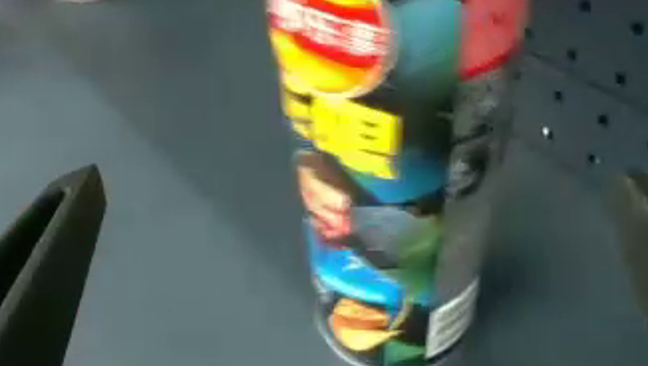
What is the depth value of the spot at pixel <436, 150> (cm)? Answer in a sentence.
From the viewpoint of this photo, the spot at pixel <436, 150> is 17.4 centimeters away.
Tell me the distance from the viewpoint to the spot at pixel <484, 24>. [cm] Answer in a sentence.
The spot at pixel <484, 24> is at a depth of 15.0 centimeters.
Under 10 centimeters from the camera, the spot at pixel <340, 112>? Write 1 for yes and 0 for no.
0
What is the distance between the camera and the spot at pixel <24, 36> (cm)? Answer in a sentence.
The spot at pixel <24, 36> sits 46.2 centimeters from the camera.
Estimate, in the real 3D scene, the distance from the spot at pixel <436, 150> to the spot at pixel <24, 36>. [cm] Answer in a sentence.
In the real scene, the spot at pixel <436, 150> and the spot at pixel <24, 36> are separated by 38.7 centimeters, point to point.
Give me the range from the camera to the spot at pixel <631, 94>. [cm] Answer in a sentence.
The z-distance from the camera to the spot at pixel <631, 94> is 29.6 centimeters.
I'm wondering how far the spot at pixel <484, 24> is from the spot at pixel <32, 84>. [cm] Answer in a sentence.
The spot at pixel <484, 24> lies at a distance from the spot at pixel <32, 84> of about 35.2 centimeters.
